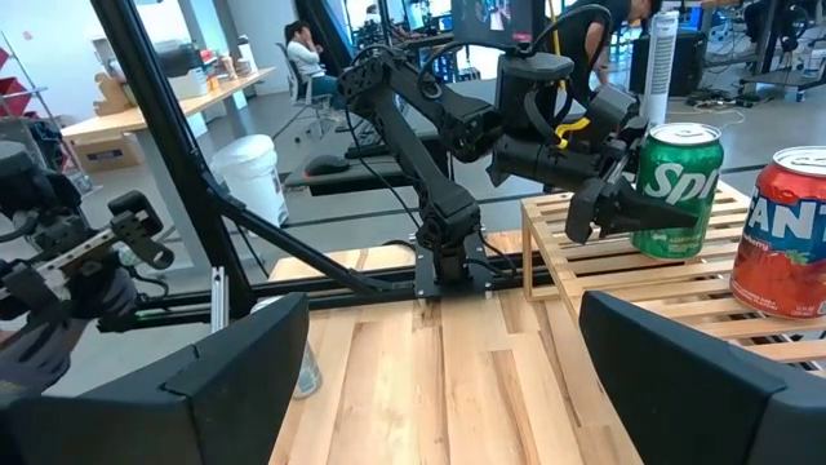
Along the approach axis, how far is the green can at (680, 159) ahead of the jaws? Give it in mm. 256
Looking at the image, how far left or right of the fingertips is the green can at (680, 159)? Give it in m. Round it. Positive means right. +0.22
